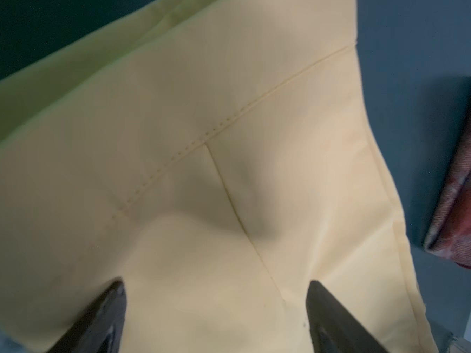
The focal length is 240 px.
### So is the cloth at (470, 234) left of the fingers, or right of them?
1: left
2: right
2: right

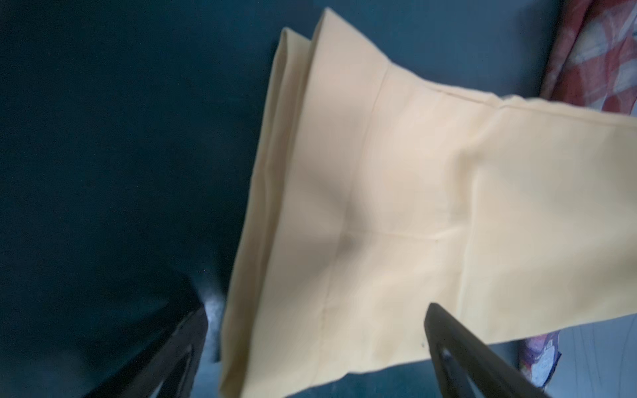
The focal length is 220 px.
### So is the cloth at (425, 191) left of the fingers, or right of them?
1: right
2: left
1: right

